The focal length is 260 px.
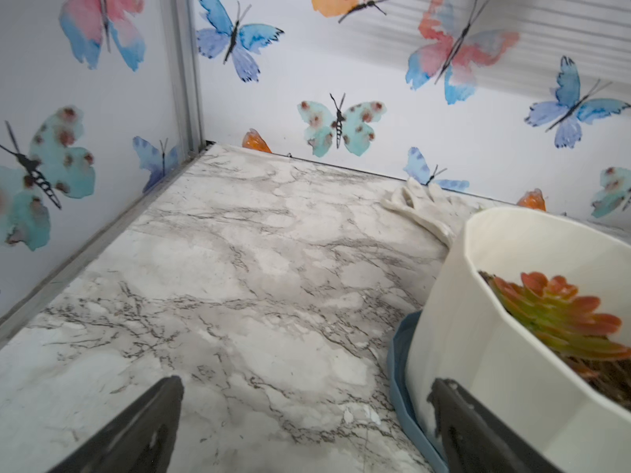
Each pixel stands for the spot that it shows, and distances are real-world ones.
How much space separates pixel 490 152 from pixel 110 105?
0.597 m

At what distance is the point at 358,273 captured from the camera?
0.963 ft

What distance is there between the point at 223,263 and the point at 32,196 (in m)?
0.195

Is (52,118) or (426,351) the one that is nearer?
(426,351)

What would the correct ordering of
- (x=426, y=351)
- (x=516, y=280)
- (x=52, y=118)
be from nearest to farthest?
(x=426, y=351)
(x=516, y=280)
(x=52, y=118)

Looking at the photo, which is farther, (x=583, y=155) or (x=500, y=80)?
(x=583, y=155)

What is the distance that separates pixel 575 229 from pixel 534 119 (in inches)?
15.21

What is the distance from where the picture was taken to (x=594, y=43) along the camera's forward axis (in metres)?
0.400

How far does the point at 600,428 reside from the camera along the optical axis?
9.0cm

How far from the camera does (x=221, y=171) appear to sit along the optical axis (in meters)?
0.408

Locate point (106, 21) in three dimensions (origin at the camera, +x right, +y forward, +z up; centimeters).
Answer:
(-23.7, 29.6, 22.7)

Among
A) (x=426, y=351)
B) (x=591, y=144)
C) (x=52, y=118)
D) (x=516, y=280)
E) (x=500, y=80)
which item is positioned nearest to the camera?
(x=426, y=351)

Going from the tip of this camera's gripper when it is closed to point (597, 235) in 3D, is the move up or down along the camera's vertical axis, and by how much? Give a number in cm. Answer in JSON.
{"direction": "up", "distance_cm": 5.3}

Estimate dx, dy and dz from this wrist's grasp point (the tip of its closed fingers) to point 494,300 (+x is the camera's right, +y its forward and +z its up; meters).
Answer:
(0.078, 0.019, 0.027)

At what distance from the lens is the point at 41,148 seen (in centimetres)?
25.3

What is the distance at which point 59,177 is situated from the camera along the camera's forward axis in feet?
0.903

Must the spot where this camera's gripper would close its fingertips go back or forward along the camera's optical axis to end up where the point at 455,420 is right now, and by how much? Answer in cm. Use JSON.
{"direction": "back", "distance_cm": 1.7}

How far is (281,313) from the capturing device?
0.239 m

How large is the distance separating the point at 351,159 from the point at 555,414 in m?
0.472

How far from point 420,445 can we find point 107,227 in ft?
1.364

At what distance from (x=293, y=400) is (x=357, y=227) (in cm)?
22.3

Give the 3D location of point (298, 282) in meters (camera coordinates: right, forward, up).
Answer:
(-0.017, 0.269, -0.045)

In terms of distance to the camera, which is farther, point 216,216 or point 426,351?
point 216,216

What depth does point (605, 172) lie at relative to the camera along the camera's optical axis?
49.7 centimetres

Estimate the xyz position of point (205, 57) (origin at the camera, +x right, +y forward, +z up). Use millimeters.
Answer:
(-185, 443, 281)

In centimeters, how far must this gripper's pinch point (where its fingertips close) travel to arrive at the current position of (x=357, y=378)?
13.0

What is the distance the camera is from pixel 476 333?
0.122m
